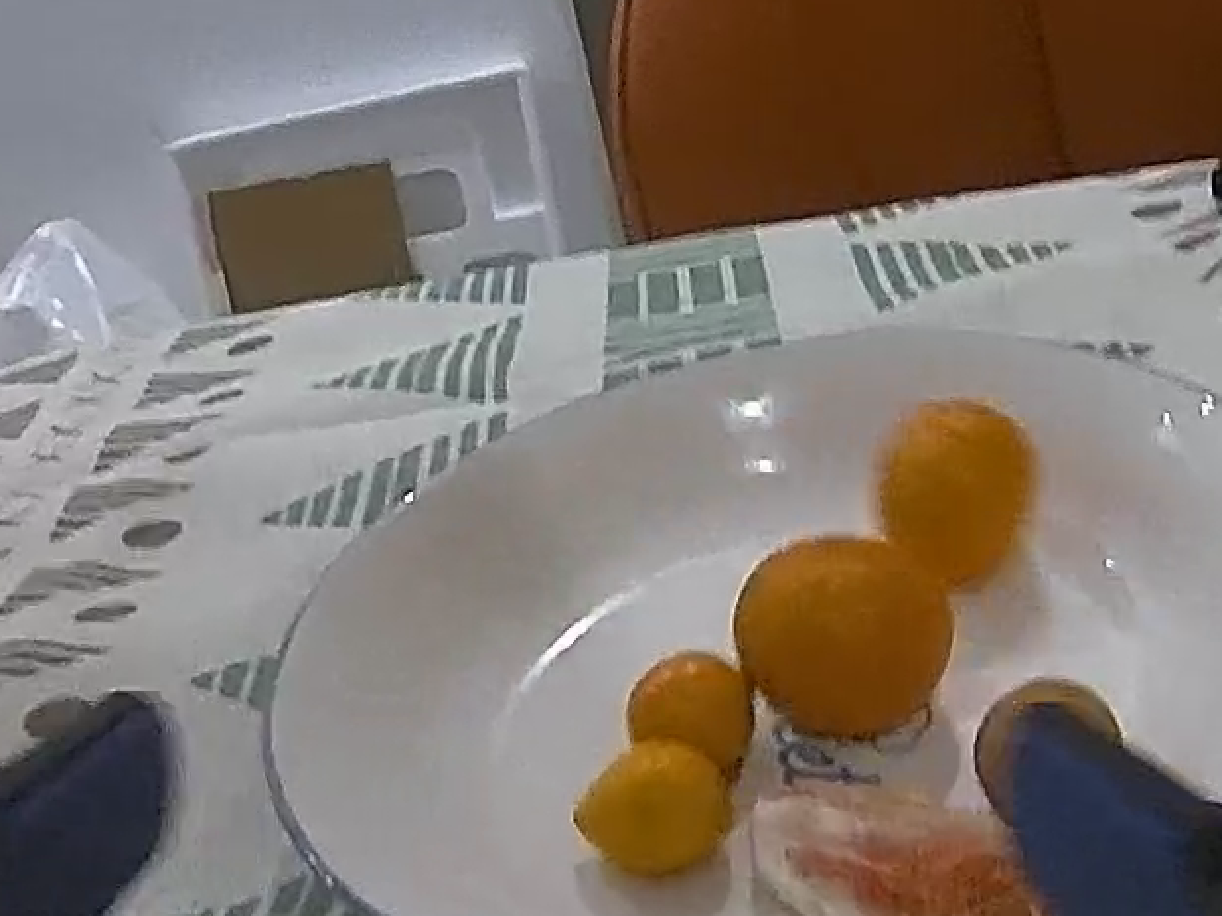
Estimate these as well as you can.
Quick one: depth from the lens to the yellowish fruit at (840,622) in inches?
10.5in.
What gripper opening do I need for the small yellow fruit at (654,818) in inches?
1.0in.
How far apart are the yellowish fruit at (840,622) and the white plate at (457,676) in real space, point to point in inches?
3.4in.
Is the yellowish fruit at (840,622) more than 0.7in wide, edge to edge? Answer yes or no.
Yes.
